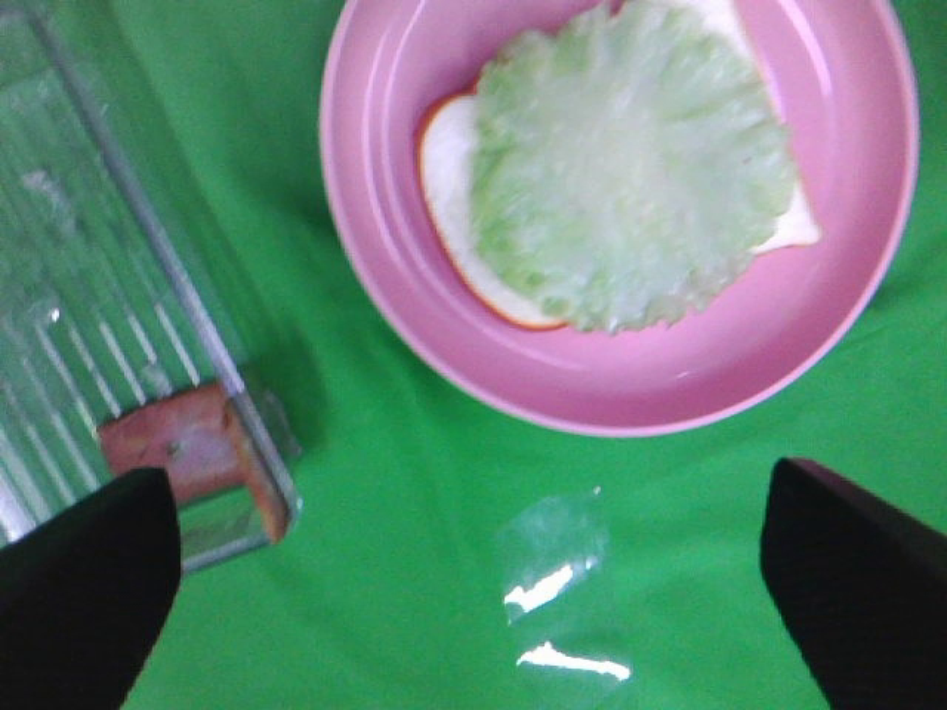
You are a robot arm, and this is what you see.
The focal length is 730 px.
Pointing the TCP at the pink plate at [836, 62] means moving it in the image up.
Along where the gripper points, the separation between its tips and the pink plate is 18.1 cm.
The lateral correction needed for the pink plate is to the right.
